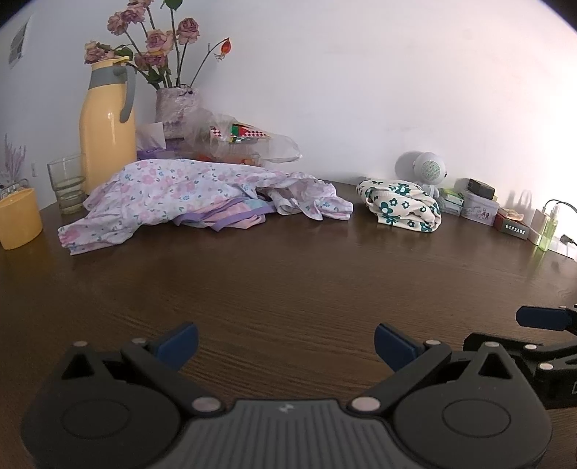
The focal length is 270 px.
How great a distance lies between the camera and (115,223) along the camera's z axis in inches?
12.05

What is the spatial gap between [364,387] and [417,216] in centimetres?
36.6

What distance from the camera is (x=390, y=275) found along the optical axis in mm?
308

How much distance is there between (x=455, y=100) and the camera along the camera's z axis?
0.55 metres

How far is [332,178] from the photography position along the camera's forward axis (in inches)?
28.61

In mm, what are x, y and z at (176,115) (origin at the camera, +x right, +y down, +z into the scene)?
(-296, -324, 638)

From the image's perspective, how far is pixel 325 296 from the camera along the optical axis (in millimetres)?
263

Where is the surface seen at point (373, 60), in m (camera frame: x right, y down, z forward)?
(0.213, -0.453, 0.573)

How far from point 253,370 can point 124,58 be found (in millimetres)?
621

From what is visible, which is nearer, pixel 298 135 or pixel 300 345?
pixel 300 345

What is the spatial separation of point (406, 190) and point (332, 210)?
155mm

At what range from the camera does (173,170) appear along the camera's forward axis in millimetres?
430

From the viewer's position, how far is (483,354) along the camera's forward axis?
0.230ft

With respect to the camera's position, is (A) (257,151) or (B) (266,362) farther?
(A) (257,151)

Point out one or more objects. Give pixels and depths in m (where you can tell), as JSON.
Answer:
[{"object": "yellow thermos", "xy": [107, 125], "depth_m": 0.454}, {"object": "green bottle", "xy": [548, 230]}]

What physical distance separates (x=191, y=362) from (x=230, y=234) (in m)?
0.22

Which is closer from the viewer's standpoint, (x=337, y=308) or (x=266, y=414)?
(x=266, y=414)

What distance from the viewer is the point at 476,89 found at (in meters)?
0.52
